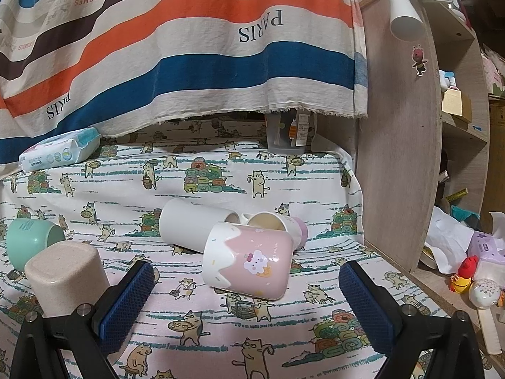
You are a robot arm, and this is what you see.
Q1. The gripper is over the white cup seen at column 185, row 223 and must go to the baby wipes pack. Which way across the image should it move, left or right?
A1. Left.

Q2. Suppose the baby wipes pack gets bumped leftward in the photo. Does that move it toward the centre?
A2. No.

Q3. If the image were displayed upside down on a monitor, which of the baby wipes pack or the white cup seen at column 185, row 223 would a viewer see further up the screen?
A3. The white cup.

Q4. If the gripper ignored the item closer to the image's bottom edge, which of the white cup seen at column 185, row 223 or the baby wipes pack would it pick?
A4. The baby wipes pack.

